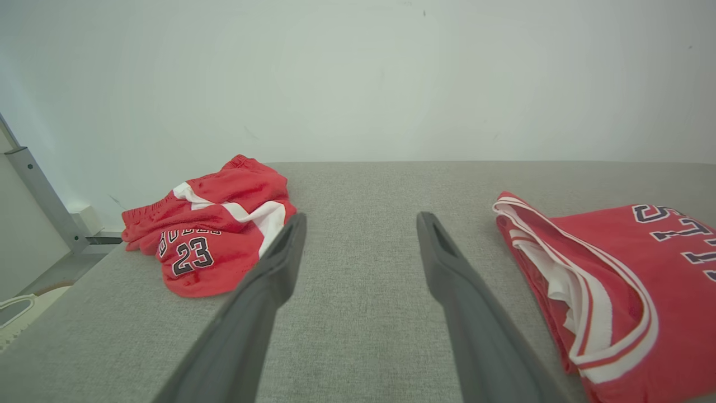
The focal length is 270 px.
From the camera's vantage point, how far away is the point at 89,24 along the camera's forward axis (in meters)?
0.536

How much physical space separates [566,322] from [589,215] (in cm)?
13.9

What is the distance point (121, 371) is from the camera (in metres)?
0.191

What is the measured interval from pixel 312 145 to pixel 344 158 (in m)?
0.082

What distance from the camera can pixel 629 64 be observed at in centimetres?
53.0

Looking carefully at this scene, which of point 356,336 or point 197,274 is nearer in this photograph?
point 356,336

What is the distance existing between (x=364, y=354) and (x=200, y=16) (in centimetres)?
68.5

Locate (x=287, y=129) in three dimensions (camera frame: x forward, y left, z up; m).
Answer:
(0.631, 0.166, 0.198)

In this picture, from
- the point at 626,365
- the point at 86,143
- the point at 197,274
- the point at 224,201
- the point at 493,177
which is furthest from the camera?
the point at 86,143

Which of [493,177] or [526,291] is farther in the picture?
[493,177]

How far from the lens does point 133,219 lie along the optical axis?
32.5 centimetres

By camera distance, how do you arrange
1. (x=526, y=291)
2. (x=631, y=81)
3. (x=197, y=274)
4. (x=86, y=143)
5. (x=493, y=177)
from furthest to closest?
1. (x=86, y=143)
2. (x=631, y=81)
3. (x=493, y=177)
4. (x=197, y=274)
5. (x=526, y=291)

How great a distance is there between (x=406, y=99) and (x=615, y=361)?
0.552 m

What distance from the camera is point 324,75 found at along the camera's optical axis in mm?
572

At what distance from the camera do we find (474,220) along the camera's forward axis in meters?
0.304

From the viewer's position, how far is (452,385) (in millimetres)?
173

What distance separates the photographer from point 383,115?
0.607 metres

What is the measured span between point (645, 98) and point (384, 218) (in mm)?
699

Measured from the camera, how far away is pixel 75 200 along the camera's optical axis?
750 mm

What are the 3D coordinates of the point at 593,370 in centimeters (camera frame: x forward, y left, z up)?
(16.1, -14.6, -9.8)

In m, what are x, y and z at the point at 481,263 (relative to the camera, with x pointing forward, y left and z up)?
(0.252, -0.115, -0.047)

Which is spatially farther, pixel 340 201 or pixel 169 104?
pixel 169 104

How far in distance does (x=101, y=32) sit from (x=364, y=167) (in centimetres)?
65.0
